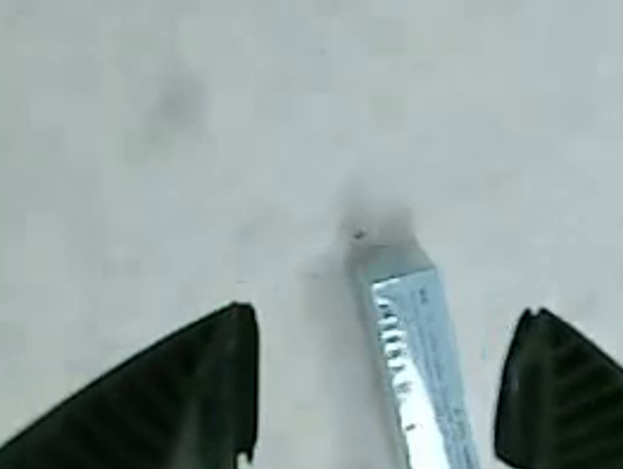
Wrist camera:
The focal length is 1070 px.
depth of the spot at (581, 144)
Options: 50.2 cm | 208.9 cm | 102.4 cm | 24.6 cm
24.6 cm

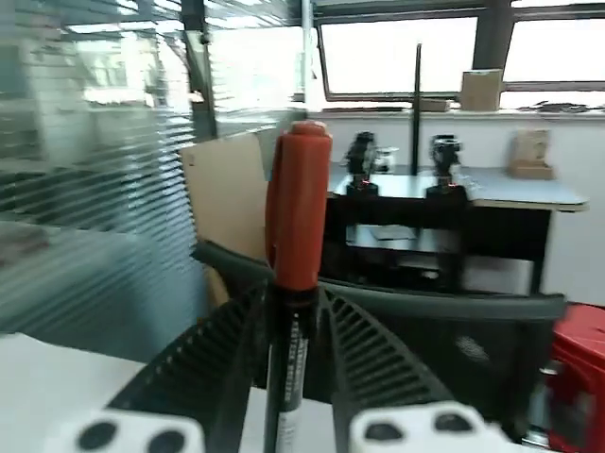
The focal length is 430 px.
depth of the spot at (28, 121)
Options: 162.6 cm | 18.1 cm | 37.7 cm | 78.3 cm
78.3 cm

